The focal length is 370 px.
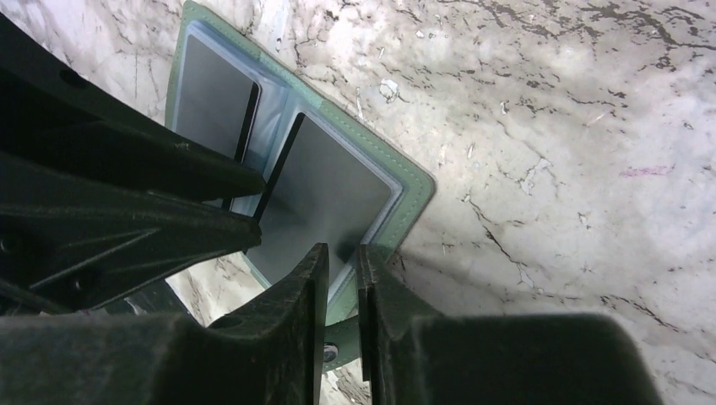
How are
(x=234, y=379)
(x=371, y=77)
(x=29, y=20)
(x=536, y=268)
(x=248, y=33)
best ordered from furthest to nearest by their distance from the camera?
1. (x=29, y=20)
2. (x=248, y=33)
3. (x=371, y=77)
4. (x=536, y=268)
5. (x=234, y=379)

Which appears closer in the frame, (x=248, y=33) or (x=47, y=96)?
(x=47, y=96)

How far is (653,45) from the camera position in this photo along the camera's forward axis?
89 mm

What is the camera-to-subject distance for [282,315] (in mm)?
77

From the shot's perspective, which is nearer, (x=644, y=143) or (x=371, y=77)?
(x=644, y=143)

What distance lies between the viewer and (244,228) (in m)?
0.144

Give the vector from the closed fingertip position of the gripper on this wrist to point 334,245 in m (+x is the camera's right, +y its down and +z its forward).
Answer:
(-0.005, -0.001, 0.012)

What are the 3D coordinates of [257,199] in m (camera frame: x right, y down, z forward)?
(-0.051, -0.003, 0.181)

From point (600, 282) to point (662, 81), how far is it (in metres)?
0.056

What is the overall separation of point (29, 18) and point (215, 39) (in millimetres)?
293

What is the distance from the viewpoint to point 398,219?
142 millimetres

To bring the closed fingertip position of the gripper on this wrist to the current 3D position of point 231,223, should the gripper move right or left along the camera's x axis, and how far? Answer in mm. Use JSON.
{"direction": "left", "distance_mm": 43}

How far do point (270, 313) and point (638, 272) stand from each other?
9.9cm

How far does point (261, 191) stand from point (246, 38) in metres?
0.073

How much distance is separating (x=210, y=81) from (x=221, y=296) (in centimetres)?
13.4

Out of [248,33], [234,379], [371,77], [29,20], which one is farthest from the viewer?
[29,20]

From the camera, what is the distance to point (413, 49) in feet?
0.412

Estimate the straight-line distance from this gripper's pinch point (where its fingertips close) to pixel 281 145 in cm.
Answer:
5.7

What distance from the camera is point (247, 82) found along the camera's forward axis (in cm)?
17.2

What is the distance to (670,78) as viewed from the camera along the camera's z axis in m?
0.088

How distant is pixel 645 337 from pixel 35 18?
48.1 centimetres

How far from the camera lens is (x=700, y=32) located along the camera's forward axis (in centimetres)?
8.4

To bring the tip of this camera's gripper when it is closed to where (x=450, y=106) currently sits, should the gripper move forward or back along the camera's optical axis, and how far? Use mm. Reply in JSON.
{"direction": "back", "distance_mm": 27}

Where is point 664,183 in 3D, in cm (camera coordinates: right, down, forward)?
(7.8, -0.6, 9.4)

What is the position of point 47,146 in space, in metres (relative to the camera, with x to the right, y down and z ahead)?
(-0.120, -0.022, 0.138)

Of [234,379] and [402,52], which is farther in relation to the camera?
[402,52]

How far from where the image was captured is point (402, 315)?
0.248 ft
